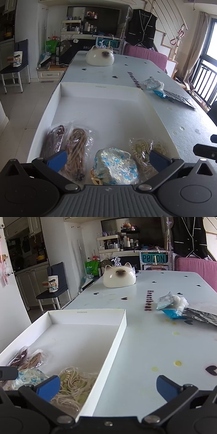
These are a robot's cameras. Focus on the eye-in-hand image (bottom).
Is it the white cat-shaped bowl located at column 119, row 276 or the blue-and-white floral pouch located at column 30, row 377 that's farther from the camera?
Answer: The more distant is the white cat-shaped bowl.
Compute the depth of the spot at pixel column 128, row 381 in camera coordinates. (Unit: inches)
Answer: It's about 10.1 in away.
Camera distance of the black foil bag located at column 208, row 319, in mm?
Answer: Somewhere near 383 mm.
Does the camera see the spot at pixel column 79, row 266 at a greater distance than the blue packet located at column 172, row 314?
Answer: Yep.
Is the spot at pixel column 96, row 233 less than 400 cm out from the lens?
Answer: Yep.
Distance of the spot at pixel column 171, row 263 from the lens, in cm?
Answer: Around 172.6 cm.
